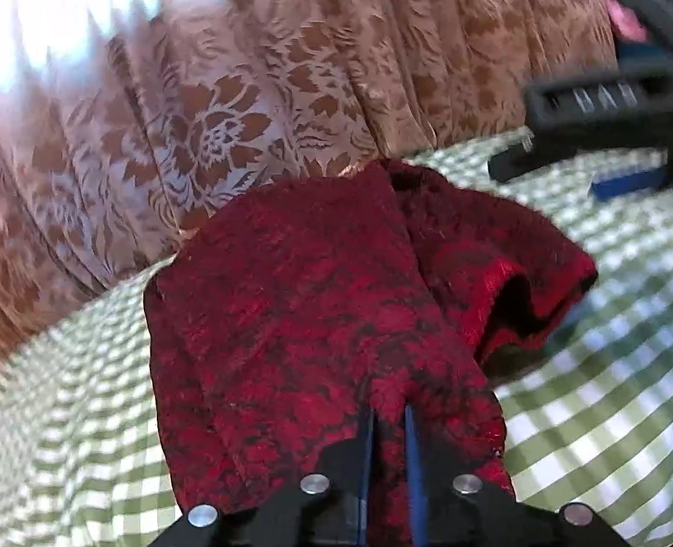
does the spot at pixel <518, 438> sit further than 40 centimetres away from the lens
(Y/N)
N
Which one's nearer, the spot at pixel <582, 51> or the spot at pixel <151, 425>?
The spot at pixel <151, 425>
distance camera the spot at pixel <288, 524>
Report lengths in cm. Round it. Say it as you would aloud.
Six centimetres
